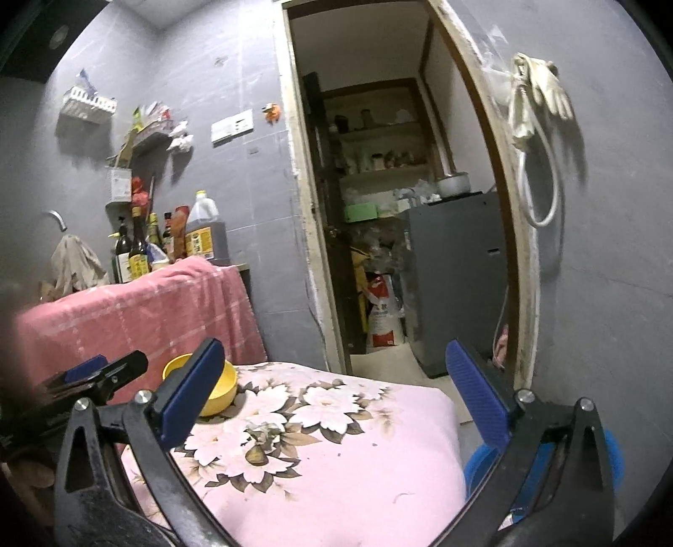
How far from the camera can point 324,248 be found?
832 millimetres

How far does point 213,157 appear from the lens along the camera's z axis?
821 millimetres

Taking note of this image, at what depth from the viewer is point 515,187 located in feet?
2.226

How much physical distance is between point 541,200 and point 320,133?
1.411 m

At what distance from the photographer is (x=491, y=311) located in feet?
3.524

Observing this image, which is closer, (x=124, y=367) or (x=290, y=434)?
(x=124, y=367)

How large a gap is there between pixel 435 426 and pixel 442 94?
6.306ft

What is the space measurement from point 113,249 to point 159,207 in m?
0.268

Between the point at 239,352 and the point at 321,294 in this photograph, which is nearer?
the point at 239,352

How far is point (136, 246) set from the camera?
27.21 inches

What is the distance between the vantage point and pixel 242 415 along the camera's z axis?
372 mm

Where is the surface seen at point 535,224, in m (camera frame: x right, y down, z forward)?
(0.592, -0.127, 0.573)

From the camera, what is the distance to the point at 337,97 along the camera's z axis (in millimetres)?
1925

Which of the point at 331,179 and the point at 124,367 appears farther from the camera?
the point at 331,179

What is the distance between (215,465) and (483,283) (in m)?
1.219

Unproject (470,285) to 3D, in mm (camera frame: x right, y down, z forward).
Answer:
(645, 81, 1083)

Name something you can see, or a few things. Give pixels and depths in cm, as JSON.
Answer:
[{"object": "scraps", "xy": [263, 434], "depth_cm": 30.2}]

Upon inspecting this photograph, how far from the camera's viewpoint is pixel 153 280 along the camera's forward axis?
441 mm
